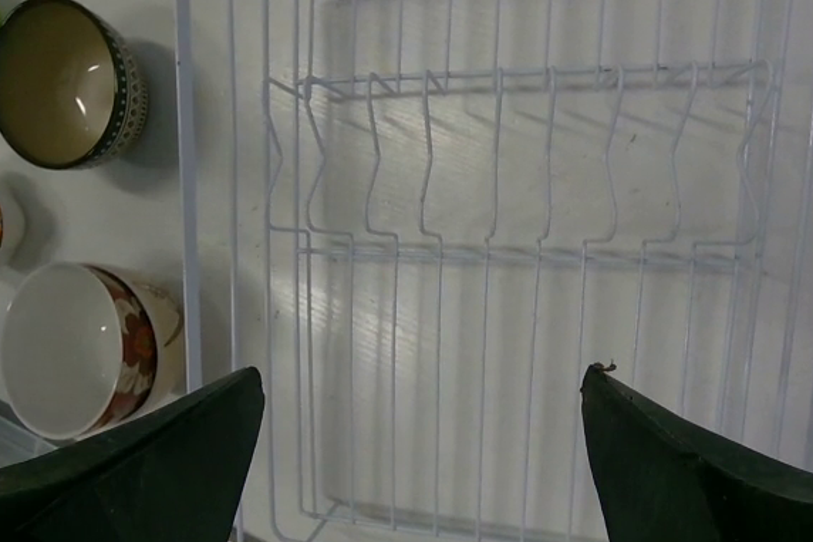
Q1. If one sentence says the dish rack located at <536, 177> is not left of centre and another says the dish rack located at <536, 177> is not right of centre, which sentence is wrong, the first or the second?
A1. the second

Q2. To move the plain white-inside bowl located at <63, 330> off the picture by the shortest route, should it be slid right or left?
A2. left

Q3. Does the right side of the frame lie nearer to the brown-rimmed bowl located at <66, 87> than the left side does?
A3. no

Q4. If only the right half of the picture were kept, would the part of the plain white-inside bowl located at <63, 330> be cropped out?
A4. yes

